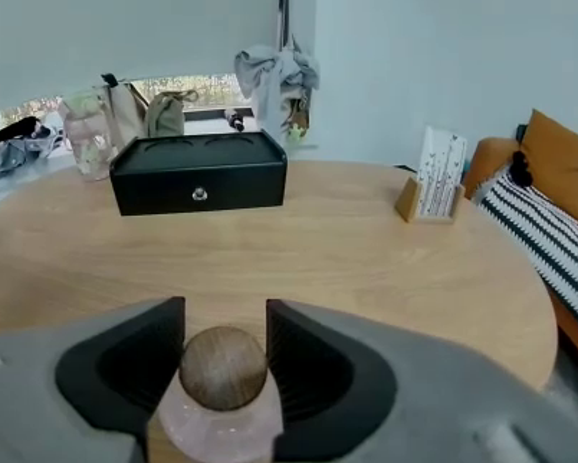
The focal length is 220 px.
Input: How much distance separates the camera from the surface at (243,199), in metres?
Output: 0.299m
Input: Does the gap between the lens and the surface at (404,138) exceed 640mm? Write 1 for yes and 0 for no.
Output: 1
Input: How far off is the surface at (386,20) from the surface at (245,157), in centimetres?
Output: 122.4cm
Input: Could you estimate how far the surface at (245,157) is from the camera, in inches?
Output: 11.4in
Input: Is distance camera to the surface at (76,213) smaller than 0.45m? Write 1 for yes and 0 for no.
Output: 1
